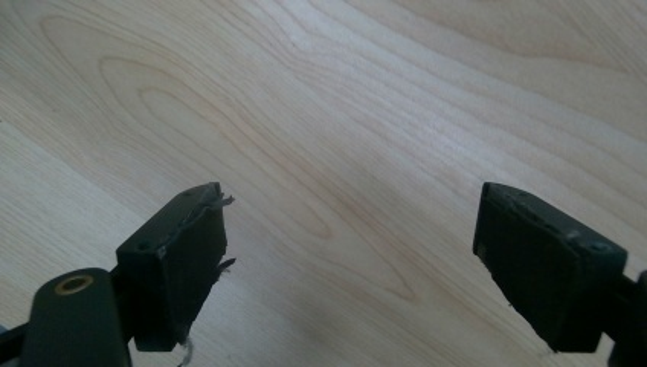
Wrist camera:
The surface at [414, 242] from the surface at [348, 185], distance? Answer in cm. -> About 3.8 centimeters.
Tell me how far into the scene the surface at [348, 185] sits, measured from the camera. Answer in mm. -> Around 145 millimeters.
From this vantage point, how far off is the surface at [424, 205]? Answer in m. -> Somewhere near 0.145 meters.
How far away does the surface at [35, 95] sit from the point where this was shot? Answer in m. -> 0.142 meters.
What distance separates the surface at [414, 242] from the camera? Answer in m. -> The surface at [414, 242] sits about 0.147 meters away.
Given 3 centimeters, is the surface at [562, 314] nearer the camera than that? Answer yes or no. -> no
